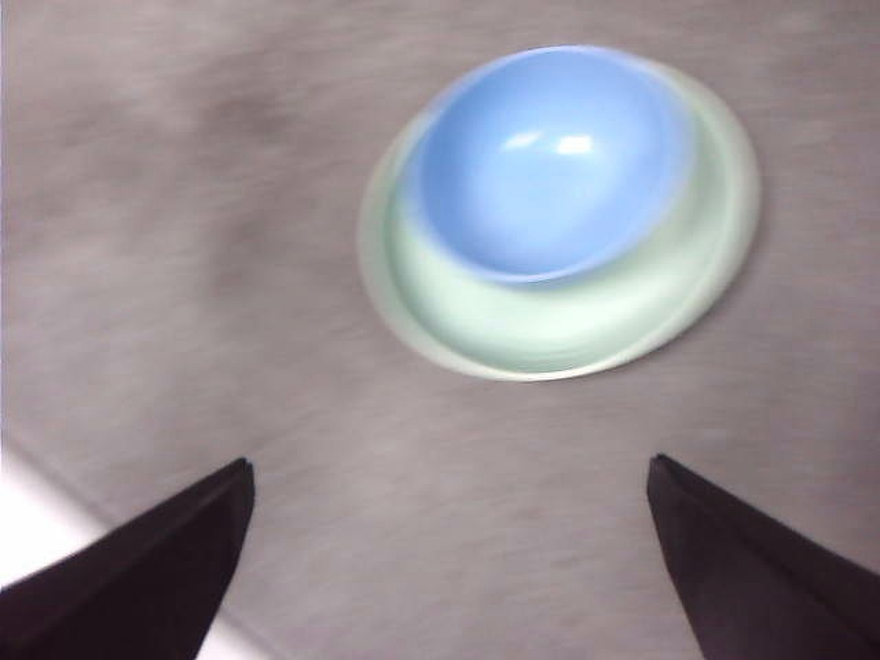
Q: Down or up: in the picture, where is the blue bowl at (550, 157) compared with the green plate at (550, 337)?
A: up
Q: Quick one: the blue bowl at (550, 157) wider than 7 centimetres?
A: yes
